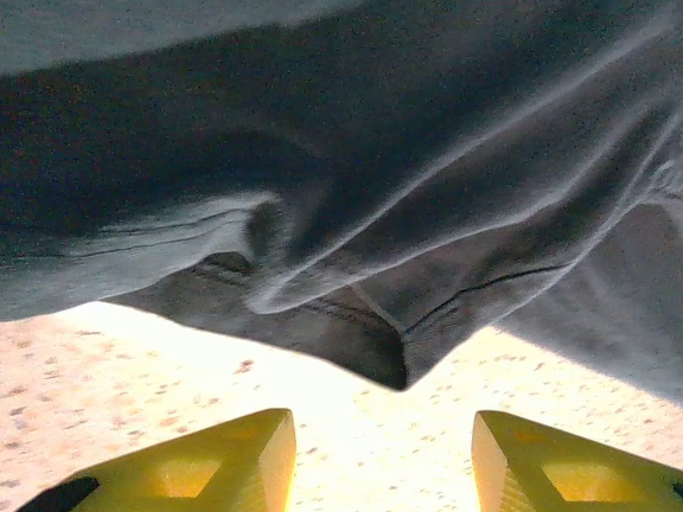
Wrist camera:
### What's the left/right, up/down, in/out move that gets the jaws onto the cloth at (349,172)? A rough figure will do.
0 inches left / 2 inches up / 2 inches forward

